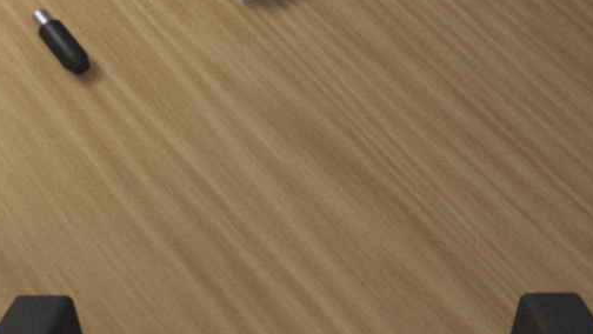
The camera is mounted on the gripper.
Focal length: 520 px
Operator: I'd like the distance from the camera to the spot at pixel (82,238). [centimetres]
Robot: approx. 28.6 cm
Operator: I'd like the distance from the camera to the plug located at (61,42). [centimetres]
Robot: approx. 31.9 cm
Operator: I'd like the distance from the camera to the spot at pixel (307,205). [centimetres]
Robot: approx. 32.5 cm
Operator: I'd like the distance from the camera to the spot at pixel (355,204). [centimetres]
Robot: approx. 33.3 cm
